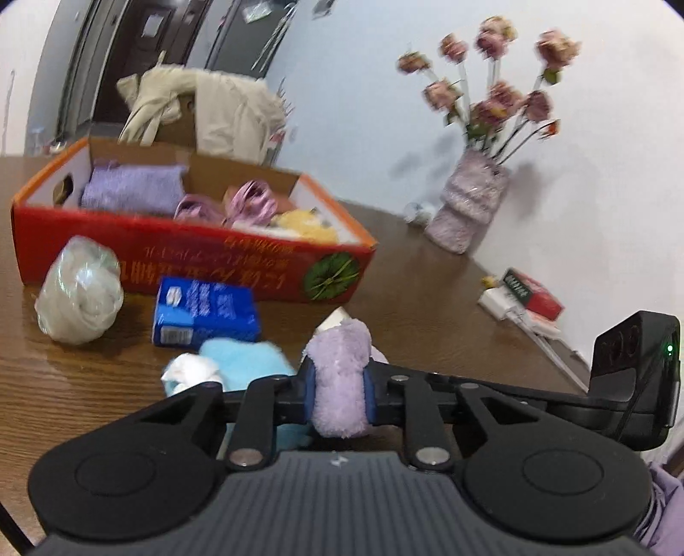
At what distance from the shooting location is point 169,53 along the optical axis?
9.453 ft

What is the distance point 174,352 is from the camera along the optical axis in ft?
0.64

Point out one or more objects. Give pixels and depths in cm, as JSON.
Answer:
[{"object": "purple towel", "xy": [128, 190], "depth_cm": 29.5}, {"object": "blue packet", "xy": [205, 312], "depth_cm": 20.4}, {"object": "red cardboard box", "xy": [193, 261], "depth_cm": 22.6}, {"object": "white scrap", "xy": [193, 370], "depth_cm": 14.2}, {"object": "light blue cloth", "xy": [244, 359], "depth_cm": 17.7}]

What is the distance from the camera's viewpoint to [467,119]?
65.9 centimetres

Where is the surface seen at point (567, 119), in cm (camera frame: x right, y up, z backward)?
(51.5, 37.8, -51.9)

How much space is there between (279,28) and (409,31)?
1870 millimetres

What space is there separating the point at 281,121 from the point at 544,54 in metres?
0.85

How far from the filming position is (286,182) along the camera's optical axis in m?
0.45

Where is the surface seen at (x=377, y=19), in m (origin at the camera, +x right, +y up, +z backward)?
(0.168, 1.234, -1.095)

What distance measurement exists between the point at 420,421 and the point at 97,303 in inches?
7.11

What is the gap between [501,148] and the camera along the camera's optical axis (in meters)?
0.58

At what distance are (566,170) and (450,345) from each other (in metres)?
0.52

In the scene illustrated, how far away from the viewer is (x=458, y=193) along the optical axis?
652 mm

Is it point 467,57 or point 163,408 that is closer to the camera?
point 163,408

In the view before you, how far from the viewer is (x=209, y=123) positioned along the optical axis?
0.86 m

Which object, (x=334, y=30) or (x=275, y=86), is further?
(x=275, y=86)

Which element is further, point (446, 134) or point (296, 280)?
point (446, 134)

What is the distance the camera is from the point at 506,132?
0.60 metres
